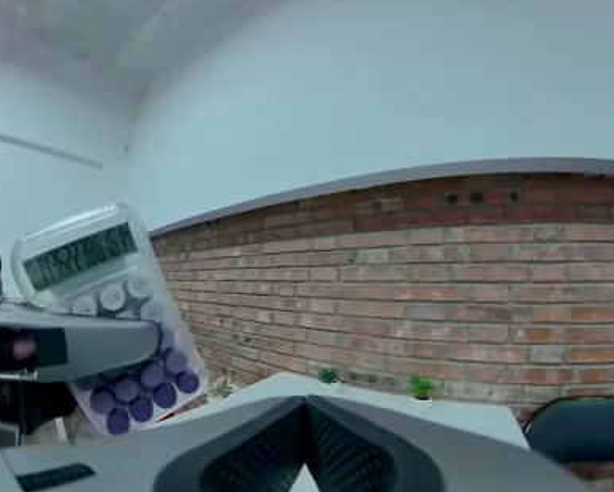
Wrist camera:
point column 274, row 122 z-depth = 0.90 m.
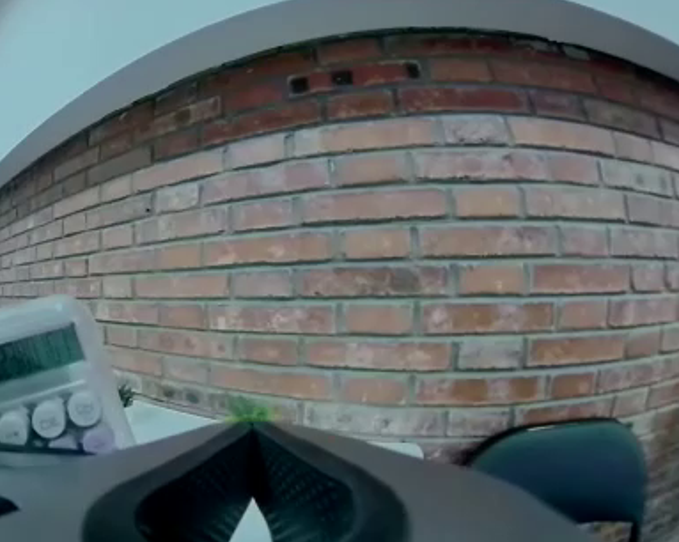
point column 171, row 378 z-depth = 0.44 m.
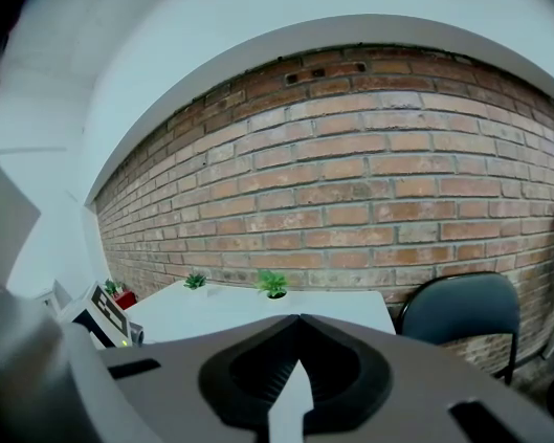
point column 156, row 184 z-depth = 0.65 m.
